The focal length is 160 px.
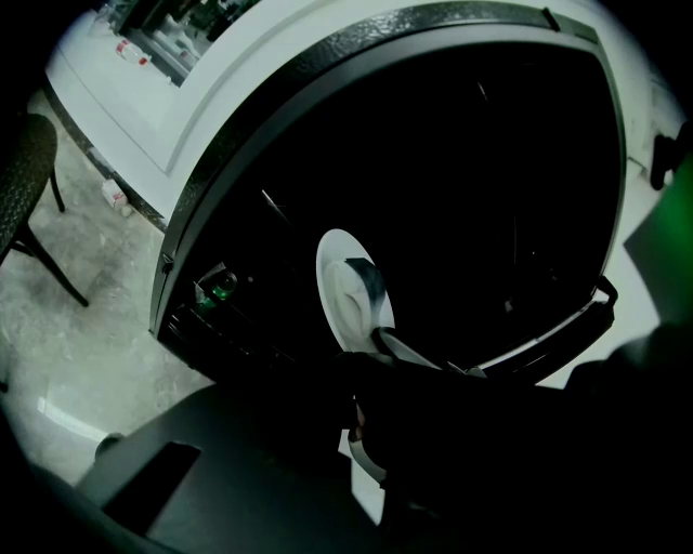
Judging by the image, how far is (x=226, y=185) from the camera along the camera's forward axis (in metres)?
0.080

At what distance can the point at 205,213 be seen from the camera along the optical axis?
90 millimetres

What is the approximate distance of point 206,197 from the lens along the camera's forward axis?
3.26 inches

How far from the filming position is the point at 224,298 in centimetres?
32.0

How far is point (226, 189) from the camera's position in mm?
82

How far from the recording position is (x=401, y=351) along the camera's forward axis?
0.407 ft

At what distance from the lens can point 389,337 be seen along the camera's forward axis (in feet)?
0.444
